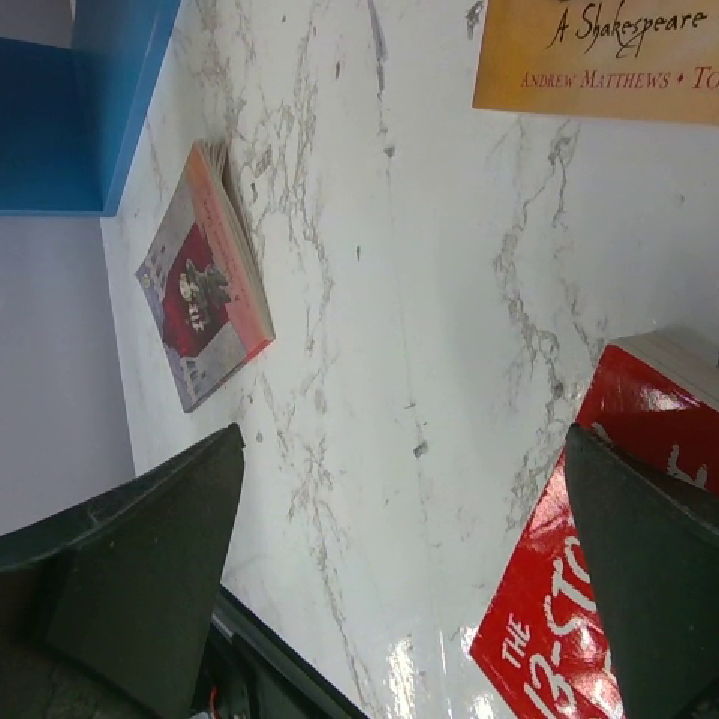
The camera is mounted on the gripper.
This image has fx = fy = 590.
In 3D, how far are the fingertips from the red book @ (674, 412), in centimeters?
Approx. 6.4 cm.
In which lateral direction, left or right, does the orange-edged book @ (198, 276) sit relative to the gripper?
Left.
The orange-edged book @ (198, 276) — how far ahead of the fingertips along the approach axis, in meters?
Approx. 0.222 m.
